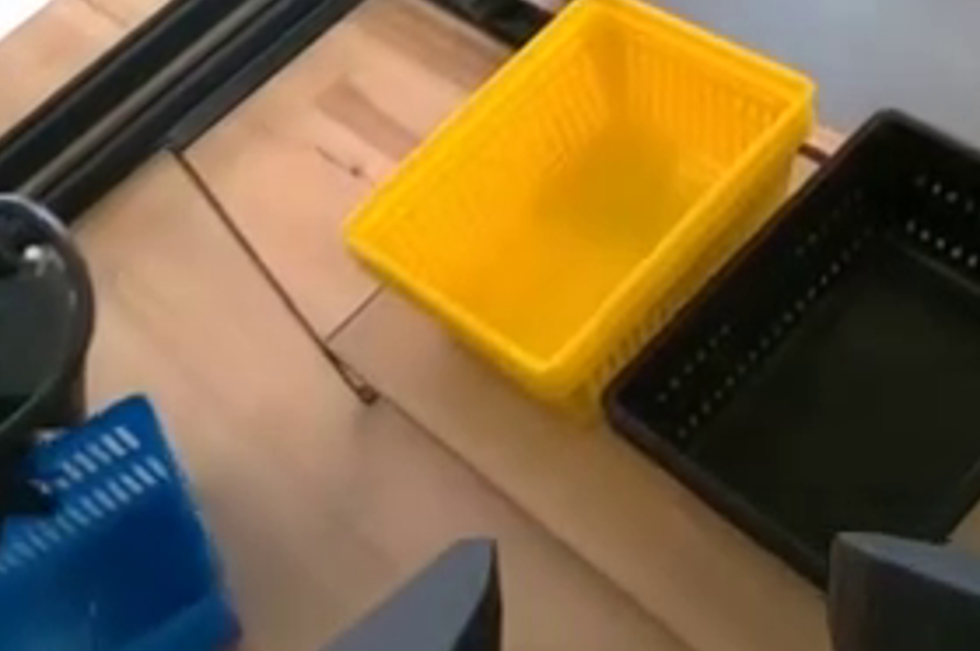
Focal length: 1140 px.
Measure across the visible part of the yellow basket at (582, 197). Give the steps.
Physical size ≈ 17.3 cm
Edge pixels: (451, 335), (715, 36)
Size in pixels = √((715 - 451)² + (335 - 36)²) = 399 px
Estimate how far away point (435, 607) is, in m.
0.086
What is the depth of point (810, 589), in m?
0.442
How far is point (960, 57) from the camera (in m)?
1.696
